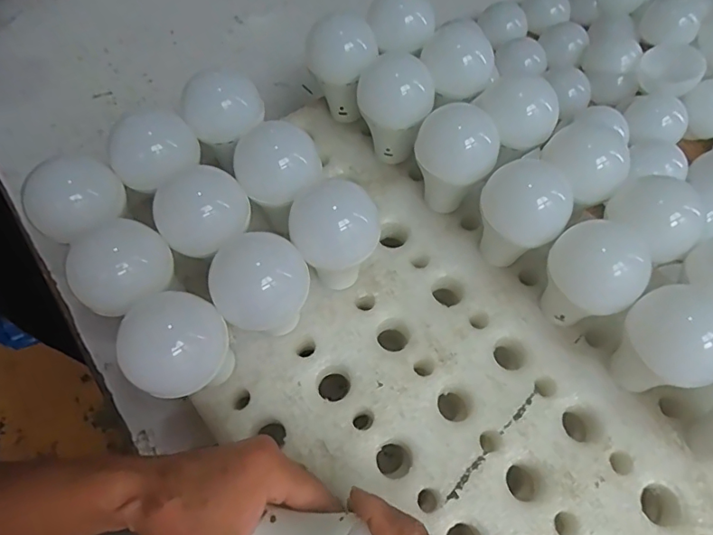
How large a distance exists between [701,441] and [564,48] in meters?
0.491

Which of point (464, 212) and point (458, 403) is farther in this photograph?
point (464, 212)

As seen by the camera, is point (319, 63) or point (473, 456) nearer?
point (473, 456)

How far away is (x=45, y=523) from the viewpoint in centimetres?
28.2

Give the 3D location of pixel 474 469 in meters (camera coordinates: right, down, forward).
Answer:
(0.083, 0.142, 0.357)

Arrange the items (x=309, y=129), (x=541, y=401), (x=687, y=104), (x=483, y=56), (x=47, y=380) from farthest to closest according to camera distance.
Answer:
(x=47, y=380), (x=687, y=104), (x=309, y=129), (x=483, y=56), (x=541, y=401)

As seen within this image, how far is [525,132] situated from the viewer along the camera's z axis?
1.373 feet

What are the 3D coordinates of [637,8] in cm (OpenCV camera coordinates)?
(37.8, -34.8, 67.1)

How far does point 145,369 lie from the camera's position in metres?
0.308

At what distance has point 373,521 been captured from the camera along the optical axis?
0.895 ft

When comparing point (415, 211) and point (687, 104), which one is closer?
point (415, 211)

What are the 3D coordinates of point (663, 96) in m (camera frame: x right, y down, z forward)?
(0.345, -0.192, 0.561)

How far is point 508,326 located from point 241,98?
0.933ft

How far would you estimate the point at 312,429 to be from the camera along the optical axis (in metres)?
0.367

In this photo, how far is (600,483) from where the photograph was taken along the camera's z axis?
0.353 metres

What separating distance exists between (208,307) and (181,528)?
0.129 m

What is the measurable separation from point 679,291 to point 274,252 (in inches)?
10.67

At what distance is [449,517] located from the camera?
34.5 cm

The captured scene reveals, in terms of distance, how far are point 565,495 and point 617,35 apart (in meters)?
0.537

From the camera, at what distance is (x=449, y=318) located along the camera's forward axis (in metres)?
0.410

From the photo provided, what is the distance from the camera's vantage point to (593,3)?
0.675m

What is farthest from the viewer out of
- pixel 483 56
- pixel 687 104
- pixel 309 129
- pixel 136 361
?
pixel 687 104

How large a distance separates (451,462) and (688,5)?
647 mm
